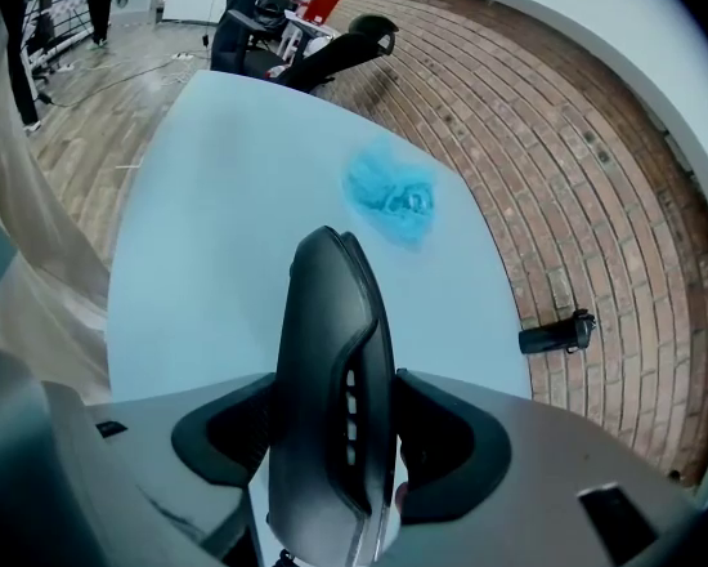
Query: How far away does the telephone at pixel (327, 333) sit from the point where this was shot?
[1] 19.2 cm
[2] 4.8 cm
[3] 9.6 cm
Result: 3
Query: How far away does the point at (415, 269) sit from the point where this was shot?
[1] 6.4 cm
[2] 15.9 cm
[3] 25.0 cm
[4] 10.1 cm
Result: 3
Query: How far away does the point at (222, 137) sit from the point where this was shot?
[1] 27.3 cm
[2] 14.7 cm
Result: 2
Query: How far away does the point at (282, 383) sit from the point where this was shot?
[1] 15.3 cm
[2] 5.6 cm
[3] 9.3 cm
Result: 3
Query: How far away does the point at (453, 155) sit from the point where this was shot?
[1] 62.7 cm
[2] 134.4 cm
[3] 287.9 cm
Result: 1
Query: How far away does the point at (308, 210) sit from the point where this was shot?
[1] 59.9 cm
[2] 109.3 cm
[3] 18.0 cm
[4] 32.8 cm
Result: 3
